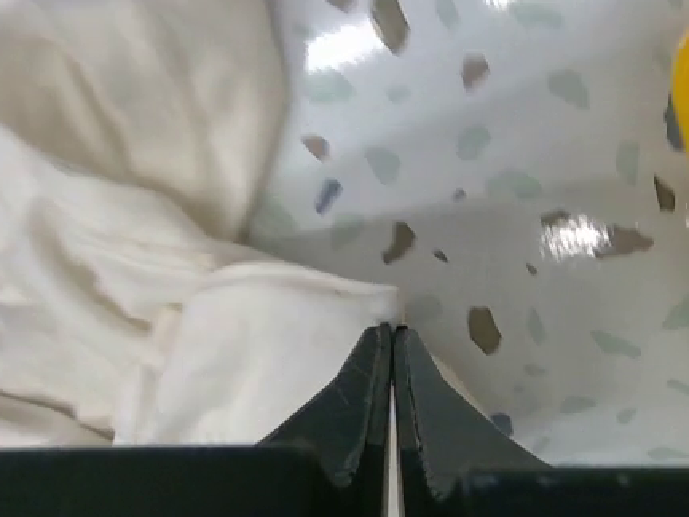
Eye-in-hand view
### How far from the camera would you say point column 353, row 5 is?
21.8 cm

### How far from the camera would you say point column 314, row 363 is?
24.6 cm

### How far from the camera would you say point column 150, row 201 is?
23.7 cm

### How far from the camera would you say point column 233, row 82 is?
21.8 cm

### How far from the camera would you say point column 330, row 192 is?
24.7 cm

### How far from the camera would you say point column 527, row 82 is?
20.3 cm

